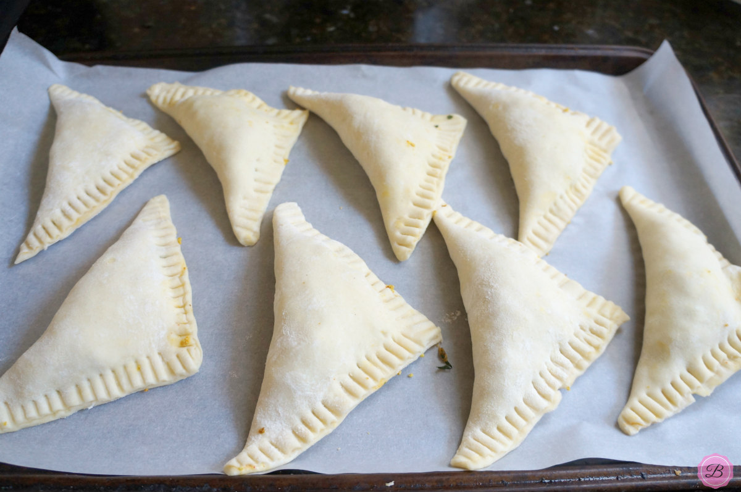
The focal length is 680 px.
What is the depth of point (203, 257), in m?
0.415
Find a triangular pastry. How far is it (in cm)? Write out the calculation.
Position in the image: (323, 343)
Edges: (288, 461), (351, 252)
Apparent span = √((351 − 288)² + (461 − 252)²) = 218 px
Physical span ≈ 11.8 cm
Depth = focal length × physical span / apparent span = 680 × 11.8 / 218 = 36.8 cm
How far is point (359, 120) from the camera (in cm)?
45.9
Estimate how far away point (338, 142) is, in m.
0.481
